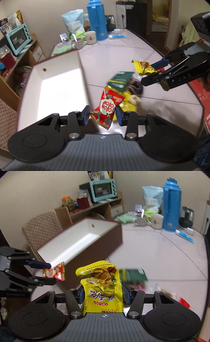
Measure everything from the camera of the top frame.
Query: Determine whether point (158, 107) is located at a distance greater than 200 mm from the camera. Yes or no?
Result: yes
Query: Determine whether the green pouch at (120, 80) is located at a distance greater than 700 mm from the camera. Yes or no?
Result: no
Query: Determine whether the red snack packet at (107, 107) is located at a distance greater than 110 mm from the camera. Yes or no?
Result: yes
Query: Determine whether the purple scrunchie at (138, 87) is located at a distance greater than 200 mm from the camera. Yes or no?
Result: yes
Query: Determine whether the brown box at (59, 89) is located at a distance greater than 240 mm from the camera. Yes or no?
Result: yes
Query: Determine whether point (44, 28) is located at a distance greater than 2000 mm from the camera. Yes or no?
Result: no
